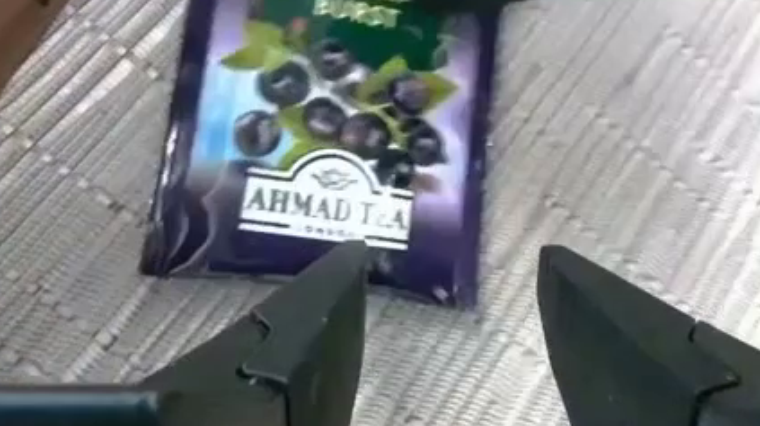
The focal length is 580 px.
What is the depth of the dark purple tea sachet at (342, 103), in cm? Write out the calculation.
True size ≈ 6.5 cm
Opposite edges: (177, 86), (486, 118)
Size in the image = √((486 - 177)² + (118 - 86)²) = 311 px
Depth = focal length × true size / size in the image = 580 × 6.5 / 311 = 12.1 cm
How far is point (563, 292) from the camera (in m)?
0.094
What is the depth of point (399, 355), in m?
0.123
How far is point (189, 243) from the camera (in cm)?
11.3
